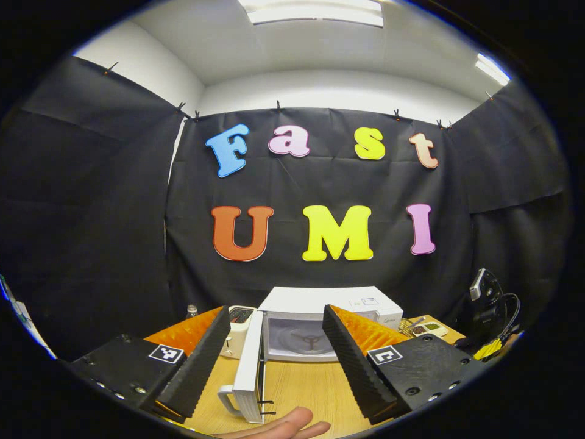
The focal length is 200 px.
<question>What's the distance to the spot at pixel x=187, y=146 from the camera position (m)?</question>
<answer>Depth: 0.935 m.</answer>
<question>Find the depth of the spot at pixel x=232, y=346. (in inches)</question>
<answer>16.9 in or so.</answer>
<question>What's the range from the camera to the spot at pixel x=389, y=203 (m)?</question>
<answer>Somewhere near 0.866 m.</answer>
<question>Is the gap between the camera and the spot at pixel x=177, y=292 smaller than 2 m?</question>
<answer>yes</answer>
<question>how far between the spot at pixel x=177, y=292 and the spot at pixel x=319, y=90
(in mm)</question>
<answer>~2122 mm</answer>
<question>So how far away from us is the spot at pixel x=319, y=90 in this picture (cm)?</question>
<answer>Depth: 146.6 cm.</answer>
